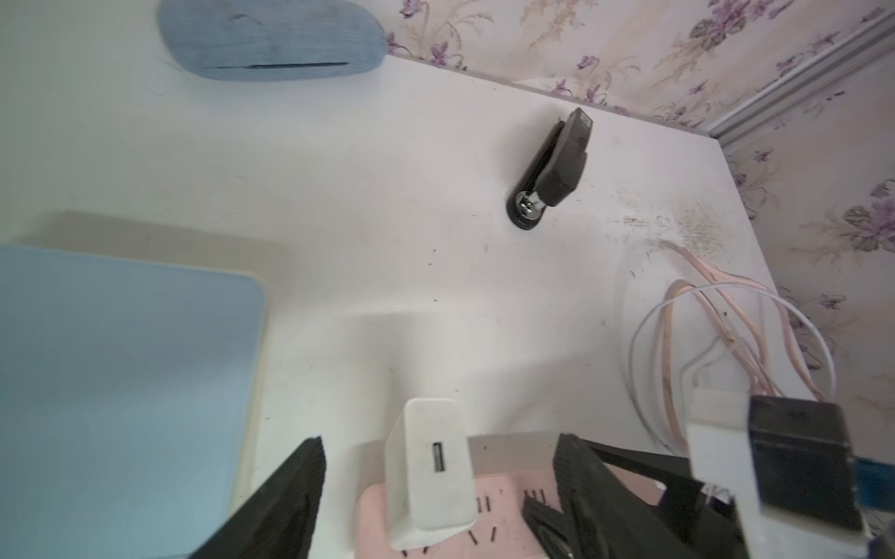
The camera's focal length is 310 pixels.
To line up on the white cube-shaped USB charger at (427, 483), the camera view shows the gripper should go down.
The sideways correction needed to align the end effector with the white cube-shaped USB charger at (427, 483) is 0.7 cm left.
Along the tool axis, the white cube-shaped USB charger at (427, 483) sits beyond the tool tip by 2.3 cm.
